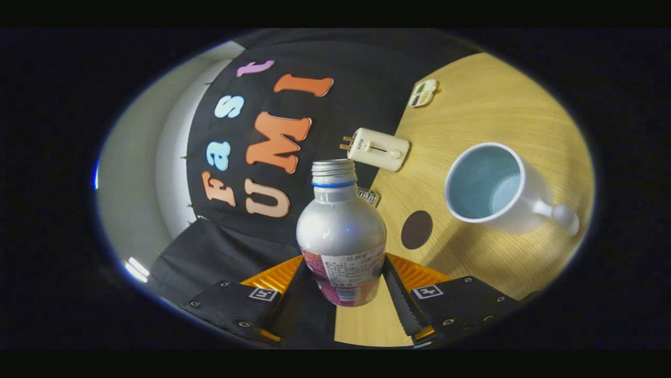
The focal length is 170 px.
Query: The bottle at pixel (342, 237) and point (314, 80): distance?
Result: About 79.7 centimeters apart.
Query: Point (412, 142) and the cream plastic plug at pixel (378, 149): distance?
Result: About 10.6 centimeters apart.
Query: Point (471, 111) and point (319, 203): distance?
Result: About 29.3 centimeters apart.
